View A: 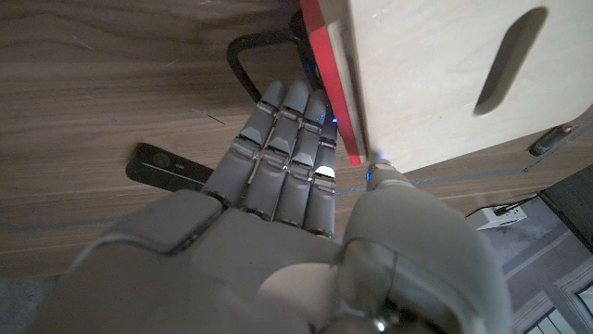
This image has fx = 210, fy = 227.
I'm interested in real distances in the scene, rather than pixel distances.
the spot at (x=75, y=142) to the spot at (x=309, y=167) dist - 29.3 centimetres
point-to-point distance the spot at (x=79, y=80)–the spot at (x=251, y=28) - 16.5 centimetres
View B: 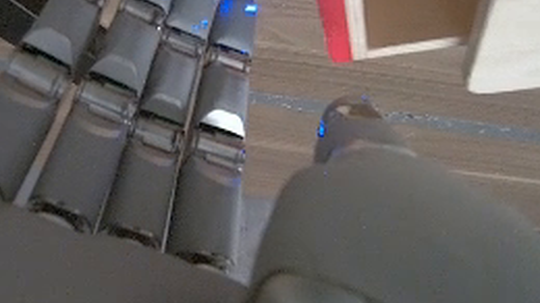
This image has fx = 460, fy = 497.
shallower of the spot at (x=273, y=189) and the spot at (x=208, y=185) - the spot at (x=208, y=185)
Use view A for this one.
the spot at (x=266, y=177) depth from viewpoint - 10.6 centimetres
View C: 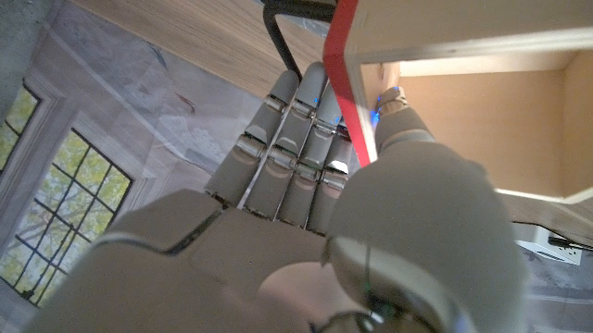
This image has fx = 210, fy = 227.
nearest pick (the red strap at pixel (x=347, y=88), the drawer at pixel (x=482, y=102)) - the red strap
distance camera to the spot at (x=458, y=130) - 15.3 centimetres
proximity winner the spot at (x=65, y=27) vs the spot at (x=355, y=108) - the spot at (x=355, y=108)
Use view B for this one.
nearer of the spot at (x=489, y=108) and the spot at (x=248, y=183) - the spot at (x=489, y=108)
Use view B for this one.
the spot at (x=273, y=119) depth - 46.8 centimetres
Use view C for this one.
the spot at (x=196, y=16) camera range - 32.2 centimetres
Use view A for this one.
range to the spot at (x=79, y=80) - 18.9 centimetres
